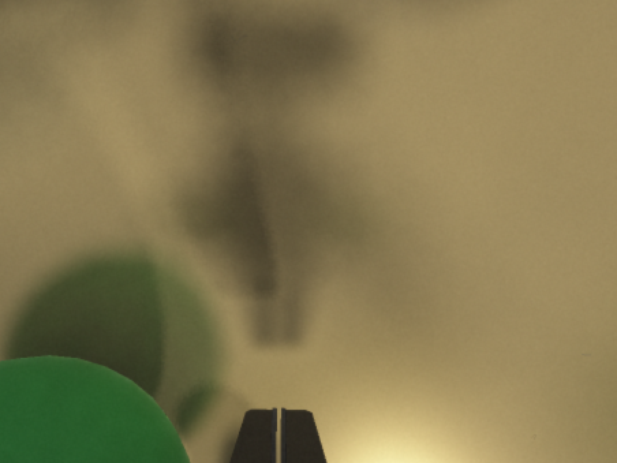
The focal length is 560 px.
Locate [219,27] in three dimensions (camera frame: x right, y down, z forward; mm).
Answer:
(-16, -36, 97)

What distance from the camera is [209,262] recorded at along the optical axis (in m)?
0.11

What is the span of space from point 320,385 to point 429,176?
0.163ft

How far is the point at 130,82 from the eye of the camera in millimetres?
99

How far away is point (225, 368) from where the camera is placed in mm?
118

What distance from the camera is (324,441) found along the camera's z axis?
0.12 m

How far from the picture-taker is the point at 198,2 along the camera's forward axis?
96 millimetres

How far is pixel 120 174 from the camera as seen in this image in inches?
4.09

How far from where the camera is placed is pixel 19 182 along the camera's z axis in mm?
103

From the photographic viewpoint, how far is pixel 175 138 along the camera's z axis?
0.336 feet

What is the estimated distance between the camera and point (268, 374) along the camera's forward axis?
0.390 ft

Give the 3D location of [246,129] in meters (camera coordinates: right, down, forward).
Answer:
(-0.012, -0.019, 0.103)

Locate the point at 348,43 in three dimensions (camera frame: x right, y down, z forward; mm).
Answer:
(7, -34, 99)
